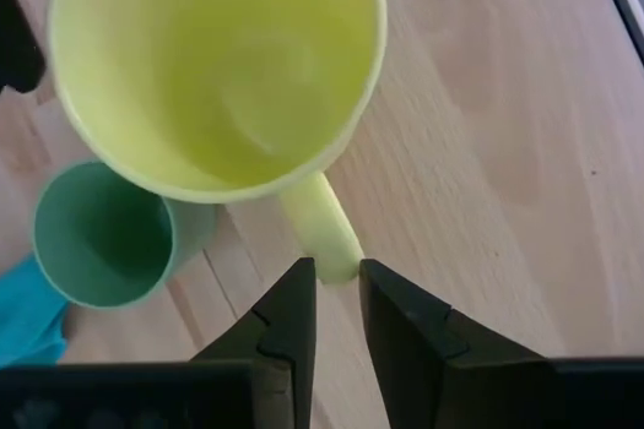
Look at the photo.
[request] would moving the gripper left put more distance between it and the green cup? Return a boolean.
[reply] False
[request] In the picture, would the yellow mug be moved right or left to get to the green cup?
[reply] Left.
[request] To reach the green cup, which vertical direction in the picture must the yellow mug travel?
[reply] Down.
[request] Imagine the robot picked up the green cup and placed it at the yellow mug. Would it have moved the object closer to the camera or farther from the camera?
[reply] Closer.
